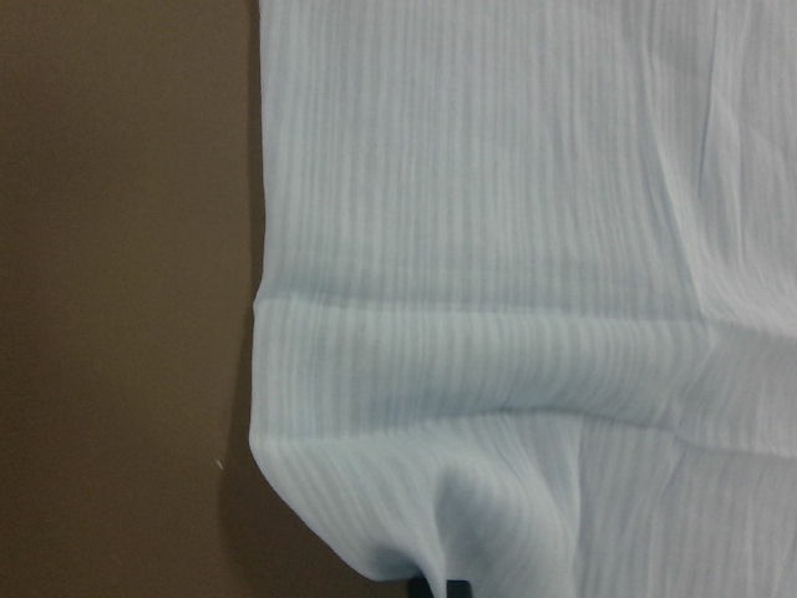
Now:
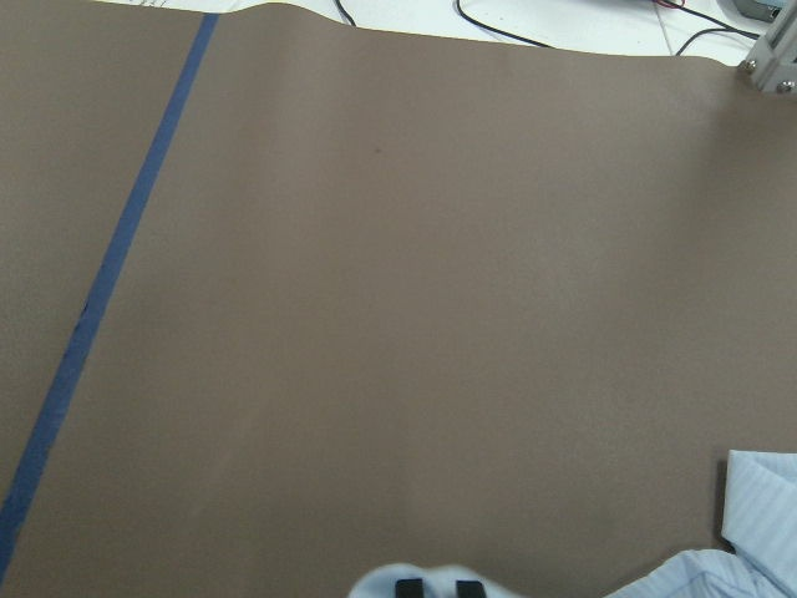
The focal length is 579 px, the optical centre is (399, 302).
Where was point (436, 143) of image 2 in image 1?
out of view
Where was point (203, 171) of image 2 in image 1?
out of view
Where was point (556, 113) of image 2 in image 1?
out of view
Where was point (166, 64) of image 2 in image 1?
out of view
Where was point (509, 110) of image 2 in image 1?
out of view
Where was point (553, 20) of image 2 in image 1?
out of view
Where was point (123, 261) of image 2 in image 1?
out of view
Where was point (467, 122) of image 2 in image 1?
out of view
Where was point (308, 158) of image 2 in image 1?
out of view
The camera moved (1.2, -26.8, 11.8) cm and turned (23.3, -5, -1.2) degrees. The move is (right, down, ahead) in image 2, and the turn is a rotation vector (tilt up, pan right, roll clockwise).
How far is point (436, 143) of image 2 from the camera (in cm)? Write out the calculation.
Same point in image 1: out of view, so can't triangulate
Estimated depth ≈ 33.9 cm
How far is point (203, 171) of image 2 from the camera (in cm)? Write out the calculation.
Same point in image 1: out of view, so can't triangulate
Estimated depth ≈ 31.2 cm
